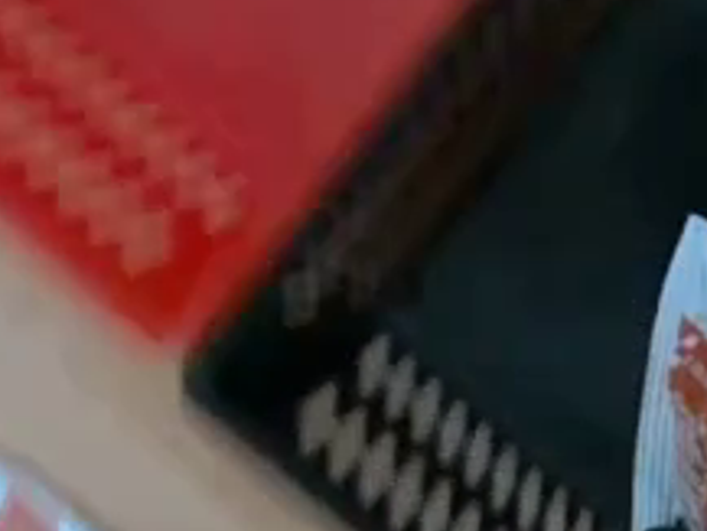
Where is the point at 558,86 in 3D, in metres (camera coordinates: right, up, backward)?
(0.040, 0.034, -0.202)

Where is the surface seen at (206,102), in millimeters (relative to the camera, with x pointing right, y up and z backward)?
(-28, 32, -228)

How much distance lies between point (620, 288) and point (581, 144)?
1.14 inches

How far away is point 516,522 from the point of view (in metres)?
0.200

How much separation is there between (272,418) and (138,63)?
0.085m

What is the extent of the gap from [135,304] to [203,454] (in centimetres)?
7.3

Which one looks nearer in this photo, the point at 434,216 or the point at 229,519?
the point at 434,216

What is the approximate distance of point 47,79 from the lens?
0.717 feet

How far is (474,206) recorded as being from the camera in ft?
0.698

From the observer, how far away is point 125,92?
22.9 cm

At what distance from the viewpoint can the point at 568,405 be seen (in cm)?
21.3

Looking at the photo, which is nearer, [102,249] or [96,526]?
[102,249]

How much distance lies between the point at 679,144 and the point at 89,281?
0.107 m

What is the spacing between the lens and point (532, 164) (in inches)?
8.16

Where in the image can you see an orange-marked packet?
(698, 428)

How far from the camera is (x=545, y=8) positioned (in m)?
0.171

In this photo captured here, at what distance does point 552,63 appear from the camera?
0.192 m
